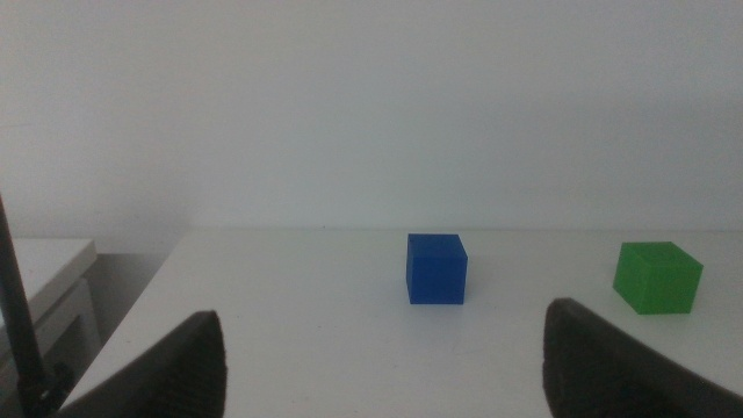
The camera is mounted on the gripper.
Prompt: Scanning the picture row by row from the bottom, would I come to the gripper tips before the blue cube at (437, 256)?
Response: yes

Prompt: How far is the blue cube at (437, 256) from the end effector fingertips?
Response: around 0.367 metres

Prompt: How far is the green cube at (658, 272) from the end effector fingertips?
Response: around 0.427 metres

